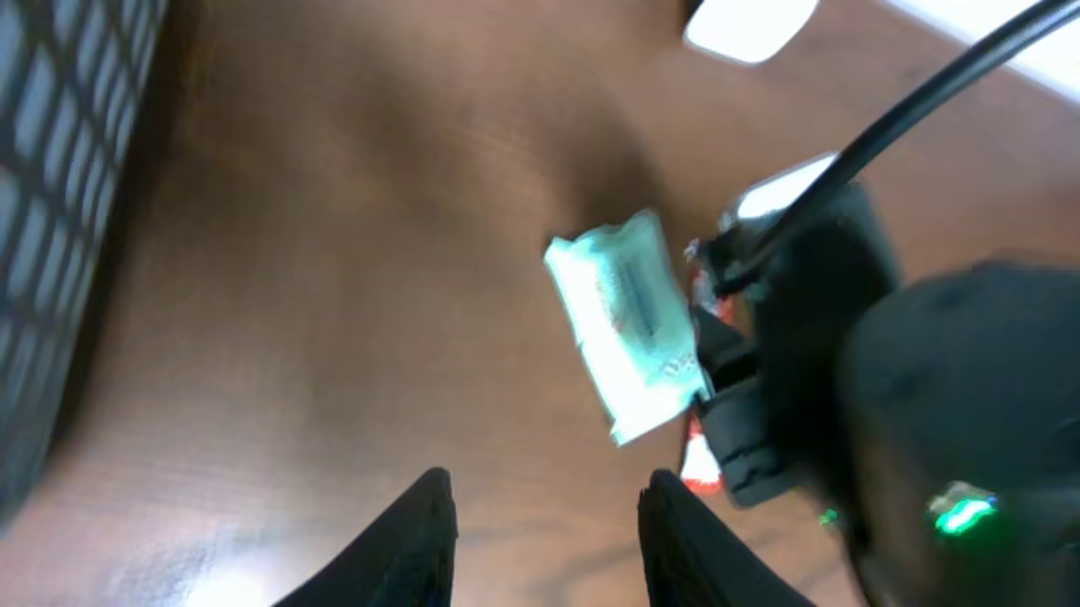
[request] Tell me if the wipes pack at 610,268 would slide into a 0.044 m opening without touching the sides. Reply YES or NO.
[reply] NO
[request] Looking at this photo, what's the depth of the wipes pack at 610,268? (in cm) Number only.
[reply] 35.7
